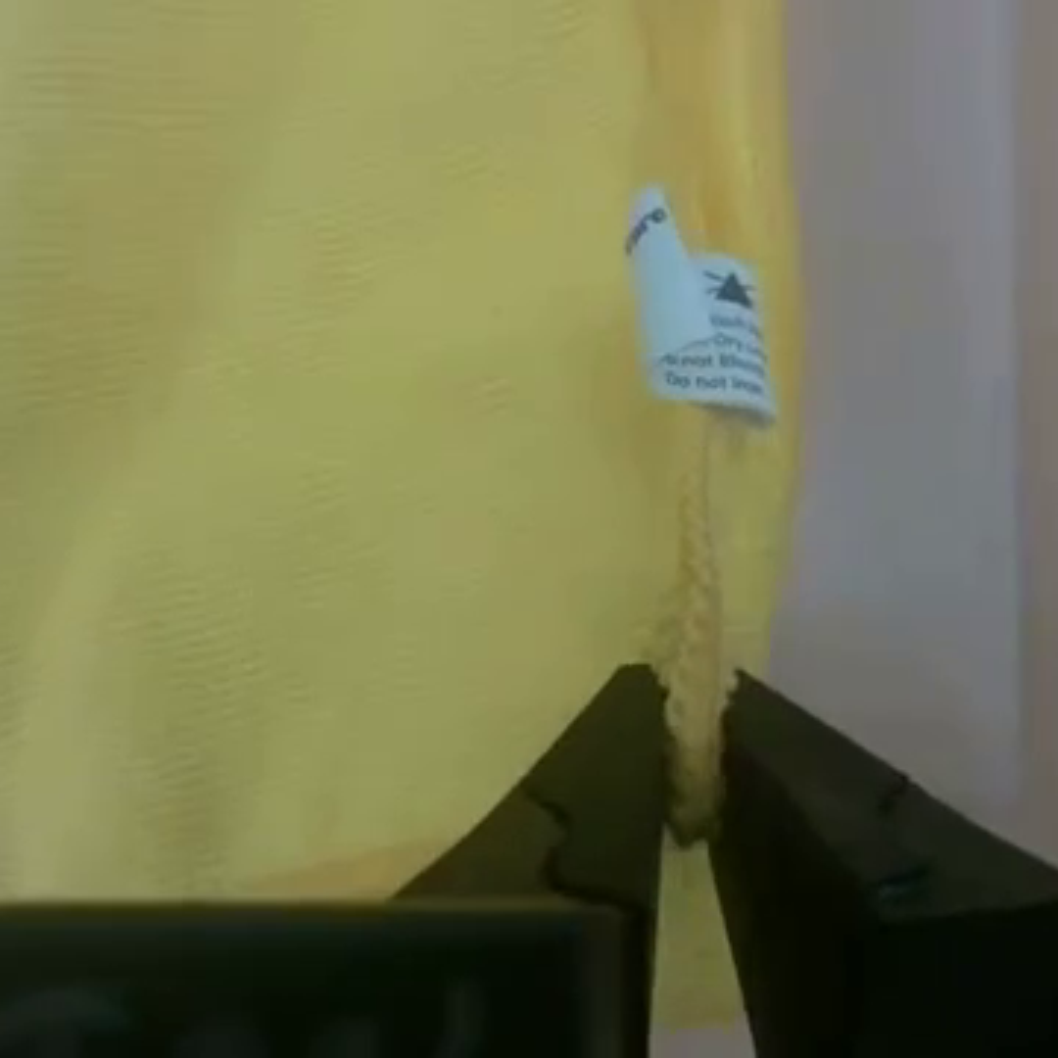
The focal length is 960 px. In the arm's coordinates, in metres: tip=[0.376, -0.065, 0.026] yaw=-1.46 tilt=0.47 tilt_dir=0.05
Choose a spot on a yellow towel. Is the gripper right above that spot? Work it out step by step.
Yellow towel: at (166, 454)
Going straight down, the gripper lands at: (649, 681)
Error right in the image ≈ -0.074 m
Error up in the image ≈ 0.034 m
Image right, in the arm's axes = (cos(yaw), sin(yaw)) = (cos(-1.46), sin(-1.46)) = (0.111, -0.994)
Image up, in the arm's axes = (-sin(yaw), cos(yaw)) = (0.994, 0.111)
Move = error right × image right + error up × image up = -0.074 × (0.111, -0.994) + 0.034 × (0.994, 0.111) = (0.026, 0.077) m
Goal = tip + move = (0.376, -0.065) + (0.026, 0.077) = (0.402, 0.012) m
Length of the move = √(0.026² + 0.077²) = 0.081 m
Lined up (within 0.02 m)? 0.081 ≥ 0.02, so no
